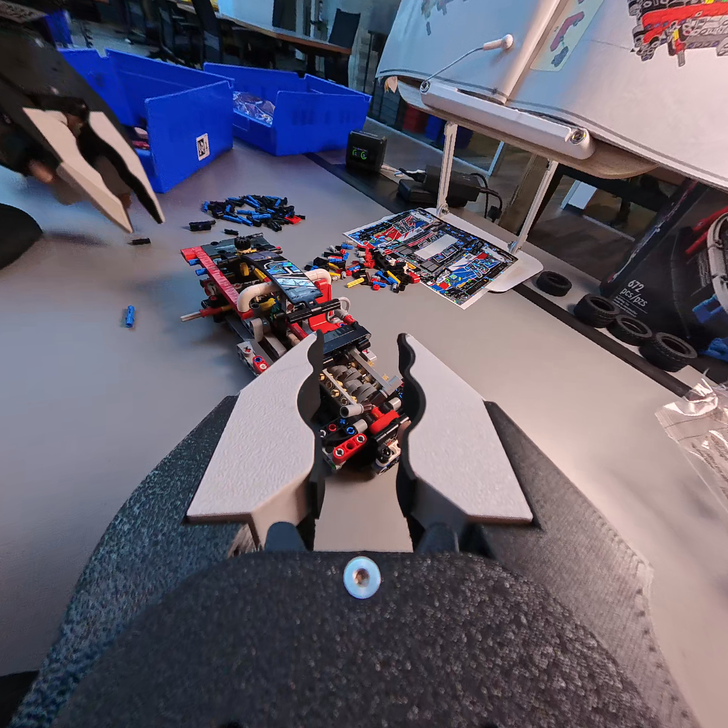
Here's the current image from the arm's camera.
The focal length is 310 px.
How much distance separates the camera from the spot at (24, 446)?
a: 10.7 centimeters
b: 17.7 centimeters
c: 29.1 centimeters
d: 48.0 centimeters
Answer: b
how far away is the spot at (399, 275) from the camera in this shot
a: 19.3 centimeters
b: 37.3 centimeters
Answer: b
From the camera, how far is the spot at (98, 325)?
a: 24.6 centimeters
b: 49.0 centimeters
c: 34.7 centimeters
d: 69.2 centimeters
Answer: a
From the camera's viewpoint, is the spot at (243, 484) closer in than the spot at (470, 146)?
a: Yes
b: No
Answer: a
What's nearer the camera in this picture, the spot at (595, 460) or the spot at (281, 113)?
a: the spot at (595, 460)
b: the spot at (281, 113)
Answer: a
